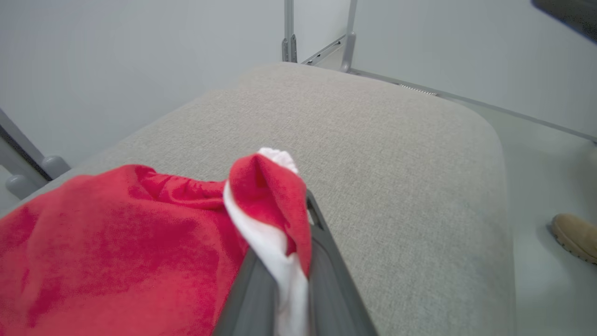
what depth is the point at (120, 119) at 583 mm
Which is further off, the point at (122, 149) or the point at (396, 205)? The point at (122, 149)
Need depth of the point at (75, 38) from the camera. 445 mm
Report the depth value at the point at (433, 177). 261 mm
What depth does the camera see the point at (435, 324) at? 162 mm
